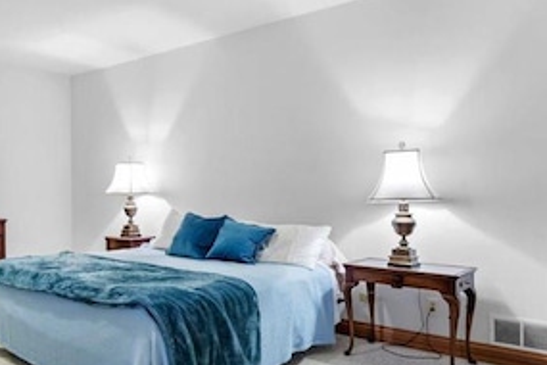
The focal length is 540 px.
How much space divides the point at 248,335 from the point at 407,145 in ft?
6.34

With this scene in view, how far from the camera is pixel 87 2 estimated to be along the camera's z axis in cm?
402

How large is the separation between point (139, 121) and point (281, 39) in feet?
6.16

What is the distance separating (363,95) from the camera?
438 centimetres

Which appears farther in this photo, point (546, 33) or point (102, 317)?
point (546, 33)

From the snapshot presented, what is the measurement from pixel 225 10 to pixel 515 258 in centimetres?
276

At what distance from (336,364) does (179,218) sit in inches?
79.2

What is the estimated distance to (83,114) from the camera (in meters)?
6.17

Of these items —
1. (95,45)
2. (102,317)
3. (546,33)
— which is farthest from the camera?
(95,45)

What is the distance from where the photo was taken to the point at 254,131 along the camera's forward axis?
4907mm

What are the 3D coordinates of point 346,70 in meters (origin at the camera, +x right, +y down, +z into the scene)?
(0.52, -0.89, 4.45)

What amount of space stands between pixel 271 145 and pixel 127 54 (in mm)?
1964

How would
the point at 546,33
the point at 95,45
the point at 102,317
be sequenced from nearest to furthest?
1. the point at 102,317
2. the point at 546,33
3. the point at 95,45

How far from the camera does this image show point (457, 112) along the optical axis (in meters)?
4.02

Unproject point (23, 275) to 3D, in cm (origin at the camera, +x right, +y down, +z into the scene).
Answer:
(-162, 61, 323)

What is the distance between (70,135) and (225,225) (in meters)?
3.08

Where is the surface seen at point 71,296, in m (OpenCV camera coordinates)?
(-1.16, 0.65, 2.89)

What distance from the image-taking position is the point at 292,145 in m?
4.71

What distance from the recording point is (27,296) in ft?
10.6

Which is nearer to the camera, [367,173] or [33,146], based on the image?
[367,173]

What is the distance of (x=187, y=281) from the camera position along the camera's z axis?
3.12m

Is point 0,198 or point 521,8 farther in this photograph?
point 0,198

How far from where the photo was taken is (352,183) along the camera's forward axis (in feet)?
14.5
